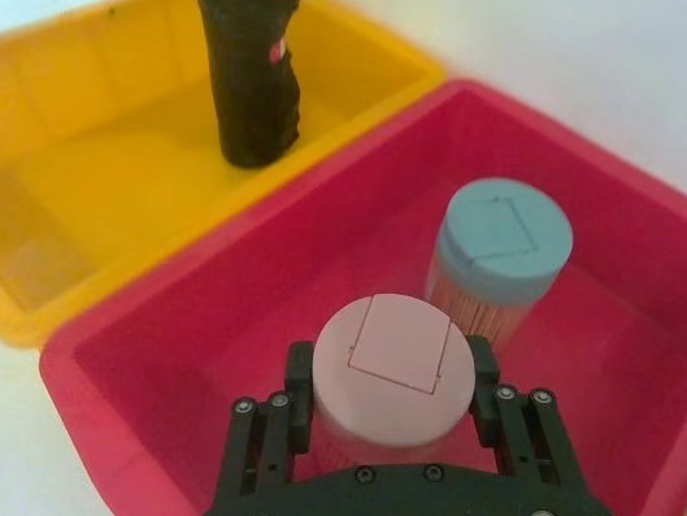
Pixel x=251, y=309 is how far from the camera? 0.236 metres
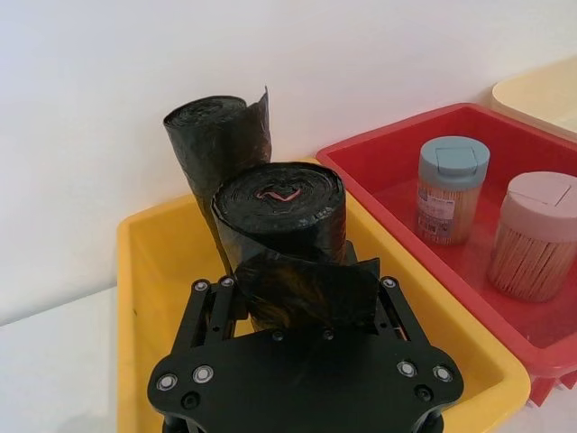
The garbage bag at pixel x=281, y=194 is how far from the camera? 0.144 metres
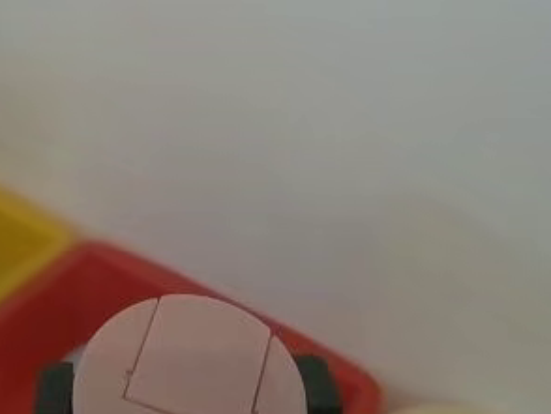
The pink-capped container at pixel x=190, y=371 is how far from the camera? 0.152 metres
